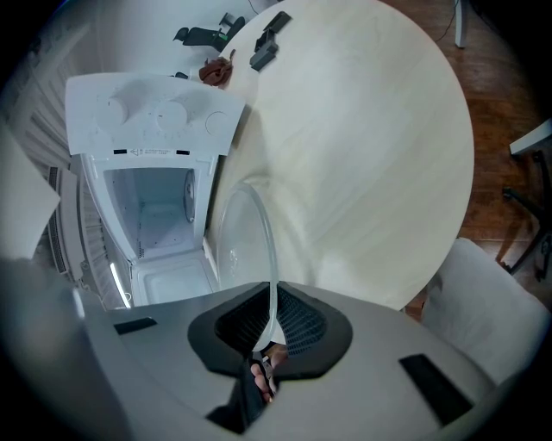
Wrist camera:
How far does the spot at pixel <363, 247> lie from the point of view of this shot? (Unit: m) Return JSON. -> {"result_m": 0.092}
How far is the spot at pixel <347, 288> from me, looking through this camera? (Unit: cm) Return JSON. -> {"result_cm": 10.3}
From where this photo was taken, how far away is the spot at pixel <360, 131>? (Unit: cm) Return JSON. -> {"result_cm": 8.0}
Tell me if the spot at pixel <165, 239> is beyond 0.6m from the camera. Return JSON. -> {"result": false}
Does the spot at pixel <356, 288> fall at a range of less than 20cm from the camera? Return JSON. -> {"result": true}
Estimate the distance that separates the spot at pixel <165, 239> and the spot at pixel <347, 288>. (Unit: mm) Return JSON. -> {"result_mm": 513}
